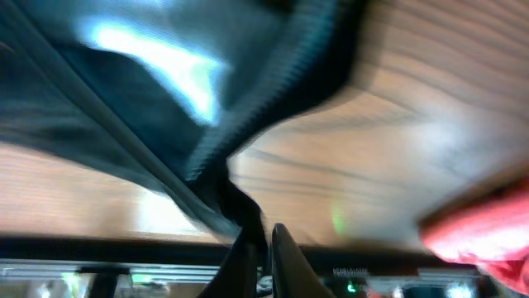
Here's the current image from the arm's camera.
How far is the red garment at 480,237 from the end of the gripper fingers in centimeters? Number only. 25.1
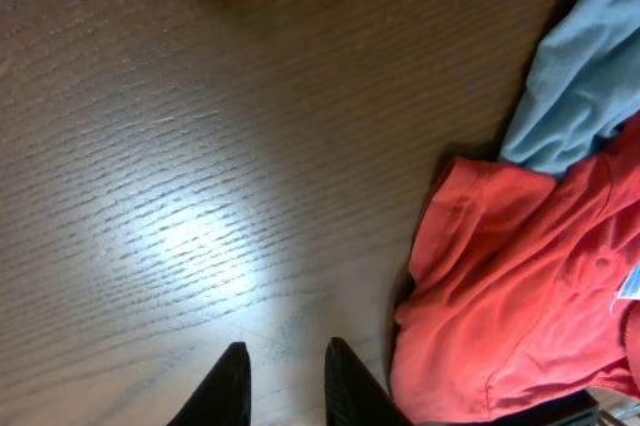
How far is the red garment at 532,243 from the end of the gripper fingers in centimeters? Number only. 17.3
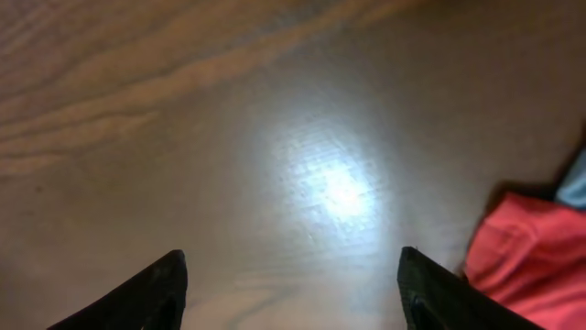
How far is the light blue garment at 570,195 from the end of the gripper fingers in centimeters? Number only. 17.0
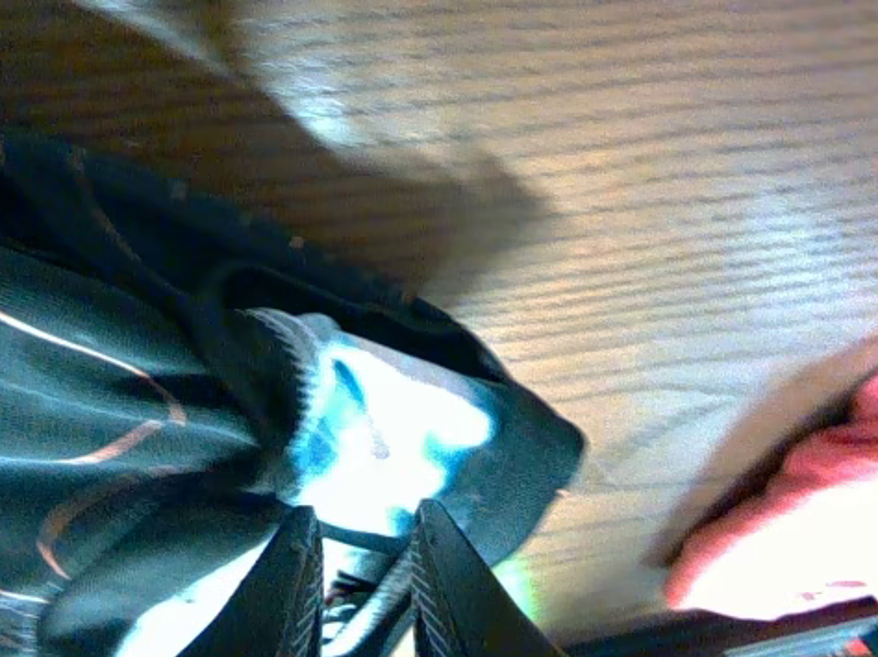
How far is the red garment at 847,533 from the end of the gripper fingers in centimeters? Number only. 22.6
